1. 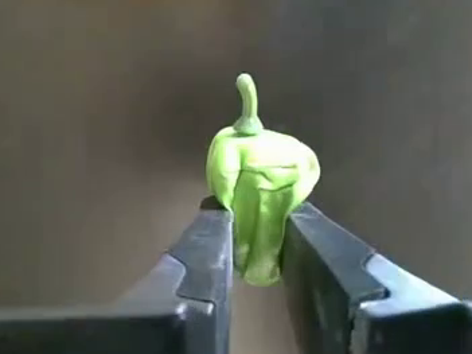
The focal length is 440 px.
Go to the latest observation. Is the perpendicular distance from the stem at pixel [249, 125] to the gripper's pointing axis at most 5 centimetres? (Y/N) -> Y
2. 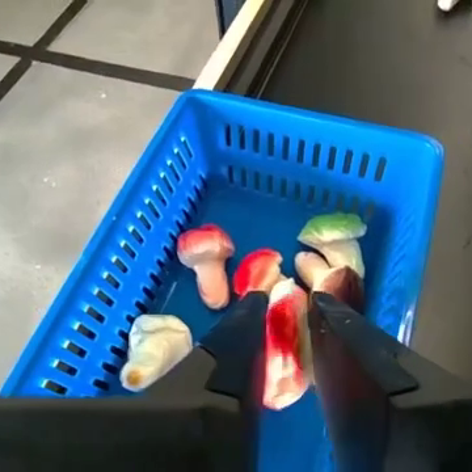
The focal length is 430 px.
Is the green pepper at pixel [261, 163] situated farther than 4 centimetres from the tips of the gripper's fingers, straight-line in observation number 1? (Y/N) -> N
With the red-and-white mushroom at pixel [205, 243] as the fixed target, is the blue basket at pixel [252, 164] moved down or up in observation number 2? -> down
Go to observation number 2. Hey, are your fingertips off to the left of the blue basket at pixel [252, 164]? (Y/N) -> N
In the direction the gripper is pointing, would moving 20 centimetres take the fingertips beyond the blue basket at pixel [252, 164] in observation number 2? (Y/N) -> Y
